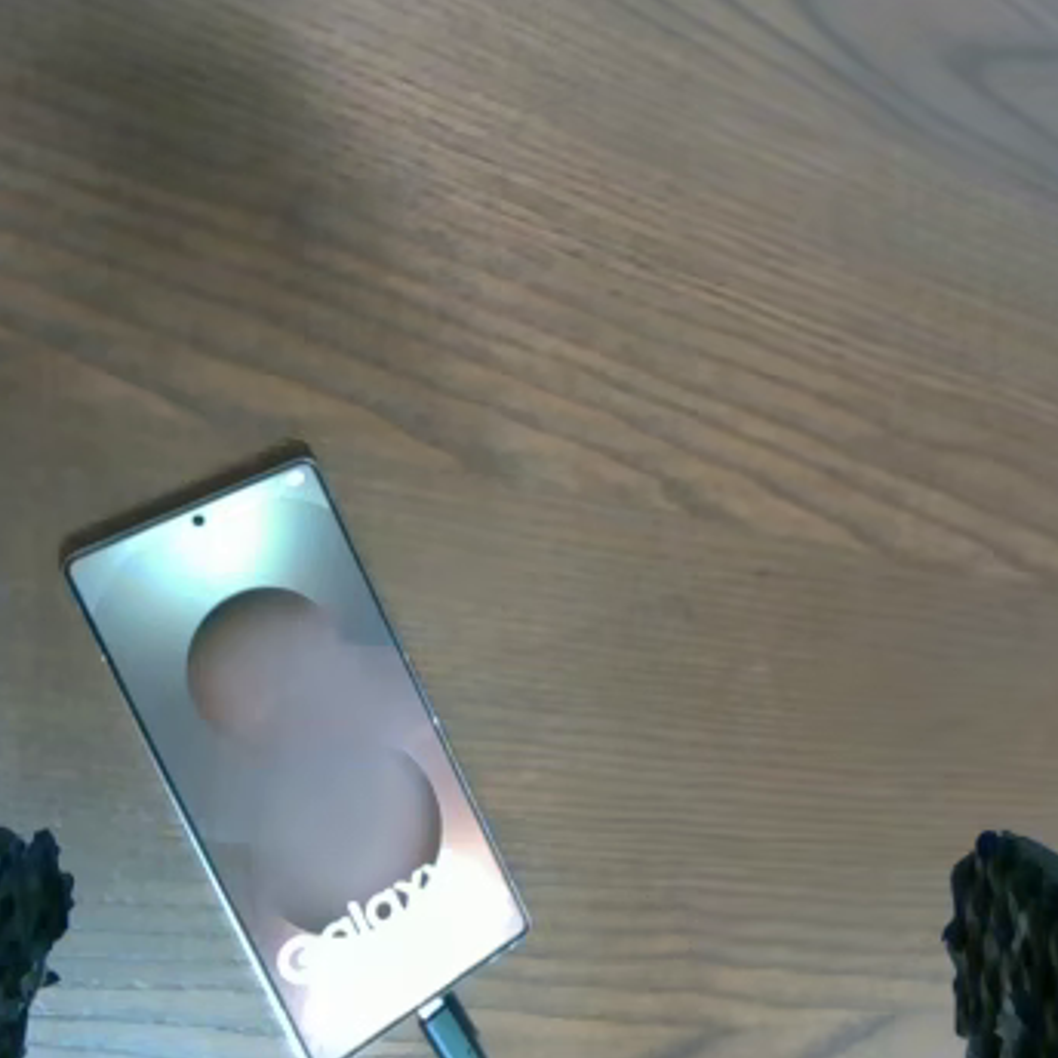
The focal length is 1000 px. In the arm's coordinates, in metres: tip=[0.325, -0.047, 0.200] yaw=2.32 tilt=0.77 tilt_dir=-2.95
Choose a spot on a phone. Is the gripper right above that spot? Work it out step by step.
Phone: pixel (327, 810)
Spot straight below the gripper: (164, 772)
Offset right in the picture ≈ 0.048 m
Offset up in the picture ≈ -0.012 m
Picture right, in the arm's axes = (cos(yaw), sin(yaw)) = (cos(2.32), sin(2.32)) = (-0.681, 0.732)
Picture up, in the arm's axes = (-sin(yaw), cos(yaw)) = (-0.732, -0.681)
Move = offset right × picture right + offset up × picture up = 0.048 × (-0.681, 0.732) + (-0.012) × (-0.732, -0.681) = (-0.024, 0.043) m
New position = tip + move = (0.325, -0.047) + (-0.024, 0.043) = (0.301, -0.004) m
Distance to move = √((-0.024)² + 0.043²) = 0.049 m
Lined up (within 0.02 m)? 0.049 ≥ 0.02, so no
